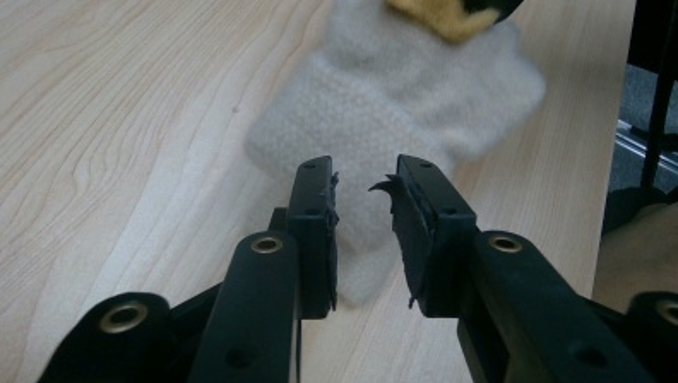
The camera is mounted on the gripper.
the toy at pixel 396,100 depth from viewpoint: 13 centimeters
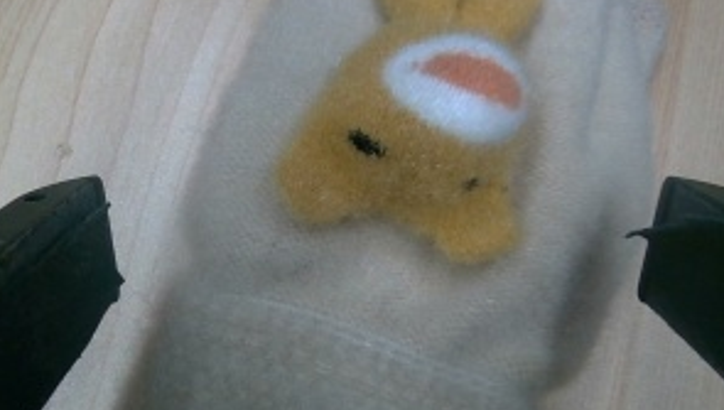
the spot at pixel 585,185 depth from viewpoint: 10 centimeters
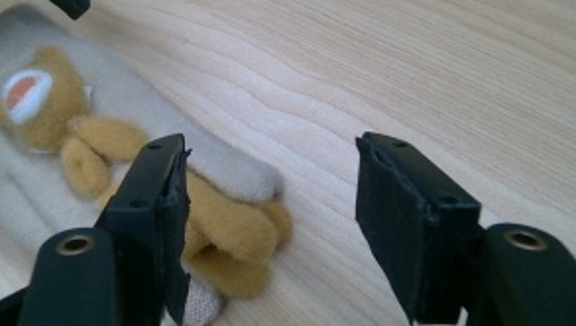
the glove at pixel 6,167 depth from viewpoint: 17 centimeters
